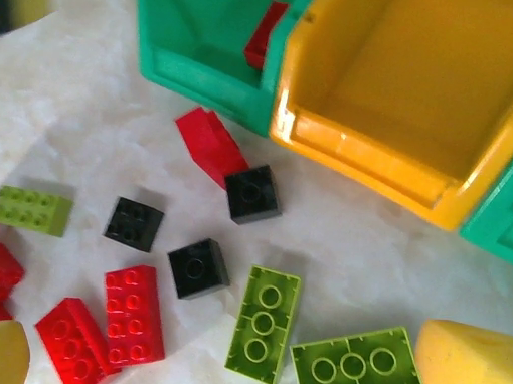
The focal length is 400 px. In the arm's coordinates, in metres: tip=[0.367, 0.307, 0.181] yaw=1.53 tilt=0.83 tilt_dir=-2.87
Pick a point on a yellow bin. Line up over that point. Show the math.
Yellow bin: at (401, 86)
Going straight down, the gripper lands at: (308, 330)
Offset right in the picture ≈ 0.076 m
Offset up in the picture ≈ 0.155 m
Picture right, in the arm's axes = (cos(yaw), sin(yaw)) = (cos(1.53), sin(1.53)) = (0.041, 0.999)
Picture up, in the arm's axes = (-sin(yaw), cos(yaw)) = (-0.999, 0.041)
Move = offset right × picture right + offset up × picture up = 0.076 × (0.041, 0.999) + 0.155 × (-0.999, 0.041) = (-0.152, 0.082) m
Goal = tip + move = (0.367, 0.307) + (-0.152, 0.082) = (0.215, 0.389) m
Length of the move = √((-0.152)² + 0.082²) = 0.173 m
Lined up before moving (within 0.02 m)? 0.173 ≥ 0.02, so no
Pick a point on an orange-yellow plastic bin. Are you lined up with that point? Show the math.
Orange-yellow plastic bin: at (371, 163)
Going straight down, the gripper lands at: (308, 330)
Offset right in the picture ≈ 0.047 m
Offset up in the picture ≈ 0.089 m
Picture right, in the arm's axes = (cos(yaw), sin(yaw)) = (cos(1.53), sin(1.53)) = (0.041, 0.999)
Picture up, in the arm's axes = (-sin(yaw), cos(yaw)) = (-0.999, 0.041)
Move = offset right × picture right + offset up × picture up = 0.047 × (0.041, 0.999) + 0.089 × (-0.999, 0.041) = (-0.087, 0.051) m
Goal = tip + move = (0.367, 0.307) + (-0.087, 0.051) = (0.280, 0.358) m
Length of the move = √((-0.087)² + 0.051²) = 0.101 m
Lined up (within 0.02 m)? 0.101 ≥ 0.02, so no
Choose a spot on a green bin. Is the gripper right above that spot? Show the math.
Green bin: at (201, 6)
Going straight down, the gripper lands at: (308, 330)
Offset right in the picture ≈ -0.060 m
Offset up in the picture ≈ 0.242 m
Picture right, in the arm's axes = (cos(yaw), sin(yaw)) = (cos(1.53), sin(1.53)) = (0.041, 0.999)
Picture up, in the arm's axes = (-sin(yaw), cos(yaw)) = (-0.999, 0.041)
Move = offset right × picture right + offset up × picture up = -0.060 × (0.041, 0.999) + 0.242 × (-0.999, 0.041) = (-0.244, -0.050) m
Goal = tip + move = (0.367, 0.307) + (-0.244, -0.050) = (0.123, 0.257) m
Length of the move = √((-0.244)² + (-0.050)²) = 0.249 m
Lined up (within 0.02 m)? 0.249 ≥ 0.02, so no
